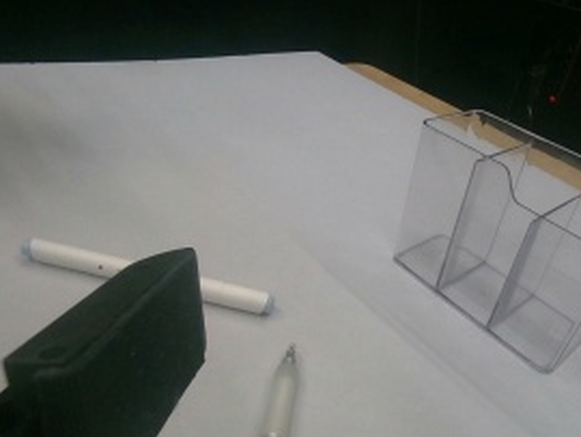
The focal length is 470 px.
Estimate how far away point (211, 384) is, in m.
0.22
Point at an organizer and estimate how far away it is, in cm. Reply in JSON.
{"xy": [526, 220], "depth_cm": 24.0}
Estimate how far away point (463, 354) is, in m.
0.27
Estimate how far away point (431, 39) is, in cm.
160.9
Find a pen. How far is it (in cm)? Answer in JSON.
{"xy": [61, 255], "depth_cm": 26.4}
